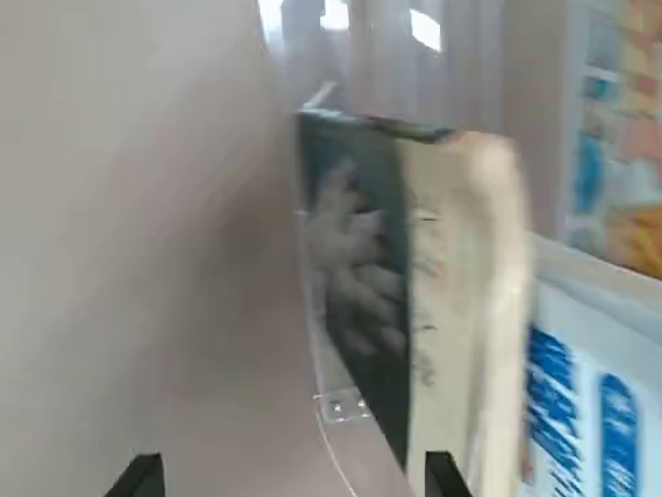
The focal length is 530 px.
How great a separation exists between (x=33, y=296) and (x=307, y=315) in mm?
192

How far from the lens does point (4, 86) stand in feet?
1.041

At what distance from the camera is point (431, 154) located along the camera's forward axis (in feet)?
0.594

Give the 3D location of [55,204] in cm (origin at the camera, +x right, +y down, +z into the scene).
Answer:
(-18.0, -2.8, 34.3)

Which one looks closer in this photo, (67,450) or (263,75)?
(263,75)

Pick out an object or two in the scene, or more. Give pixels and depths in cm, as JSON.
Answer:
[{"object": "book", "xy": [360, 275], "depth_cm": 28.4}]

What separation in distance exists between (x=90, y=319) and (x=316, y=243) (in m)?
0.171

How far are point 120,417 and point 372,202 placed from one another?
0.930 feet

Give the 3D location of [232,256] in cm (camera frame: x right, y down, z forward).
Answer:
(-6.9, 0.6, 36.9)

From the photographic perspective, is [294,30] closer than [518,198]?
No

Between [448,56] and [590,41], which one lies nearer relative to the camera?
[590,41]

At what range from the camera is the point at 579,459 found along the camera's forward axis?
0.586 feet

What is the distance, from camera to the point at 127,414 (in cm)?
40.0

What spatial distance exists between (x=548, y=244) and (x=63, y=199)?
29.4 centimetres

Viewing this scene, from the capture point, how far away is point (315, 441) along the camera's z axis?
0.431 meters

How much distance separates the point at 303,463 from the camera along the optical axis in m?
0.436

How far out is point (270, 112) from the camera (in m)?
0.341

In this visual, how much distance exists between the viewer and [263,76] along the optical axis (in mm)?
334
